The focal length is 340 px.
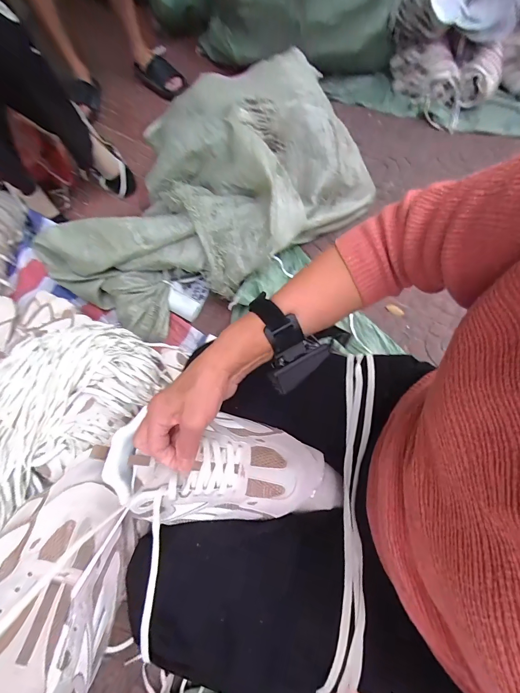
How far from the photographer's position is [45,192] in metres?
0.98

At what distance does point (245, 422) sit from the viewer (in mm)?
451

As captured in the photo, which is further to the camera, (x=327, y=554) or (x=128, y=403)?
(x=128, y=403)

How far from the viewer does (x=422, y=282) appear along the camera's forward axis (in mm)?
320

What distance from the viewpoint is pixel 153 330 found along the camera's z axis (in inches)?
33.95

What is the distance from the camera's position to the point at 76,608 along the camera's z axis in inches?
13.72

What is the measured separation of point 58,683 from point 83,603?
0.195ft

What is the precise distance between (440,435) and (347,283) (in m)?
0.16

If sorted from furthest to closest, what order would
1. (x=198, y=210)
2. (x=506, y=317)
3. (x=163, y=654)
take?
1. (x=198, y=210)
2. (x=163, y=654)
3. (x=506, y=317)

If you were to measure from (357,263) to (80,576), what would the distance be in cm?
43.2

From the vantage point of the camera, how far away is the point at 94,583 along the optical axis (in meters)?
0.37

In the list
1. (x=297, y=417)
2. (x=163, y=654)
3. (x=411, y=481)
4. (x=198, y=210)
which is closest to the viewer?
(x=411, y=481)

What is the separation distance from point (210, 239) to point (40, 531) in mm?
633

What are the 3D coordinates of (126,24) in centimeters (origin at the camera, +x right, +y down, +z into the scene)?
(-43.3, -104.2, 110.5)

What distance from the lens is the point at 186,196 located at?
0.78 meters

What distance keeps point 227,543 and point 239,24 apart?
4.928 ft

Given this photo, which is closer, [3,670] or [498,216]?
[498,216]

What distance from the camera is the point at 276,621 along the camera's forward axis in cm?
34.2

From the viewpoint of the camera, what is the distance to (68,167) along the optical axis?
107.9cm

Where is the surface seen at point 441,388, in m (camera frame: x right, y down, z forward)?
(0.134, 0.031, 0.253)

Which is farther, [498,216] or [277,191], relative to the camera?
[277,191]

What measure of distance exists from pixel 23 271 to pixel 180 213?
0.49m

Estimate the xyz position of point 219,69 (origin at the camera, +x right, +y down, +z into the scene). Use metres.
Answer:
(-0.159, -1.083, 1.335)
